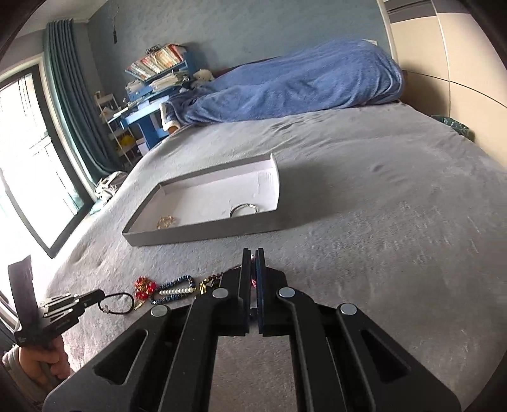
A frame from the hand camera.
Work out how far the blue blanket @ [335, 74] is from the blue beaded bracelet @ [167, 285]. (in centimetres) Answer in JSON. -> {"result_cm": 106.2}
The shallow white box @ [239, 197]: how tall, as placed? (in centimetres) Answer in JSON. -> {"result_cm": 3.6}
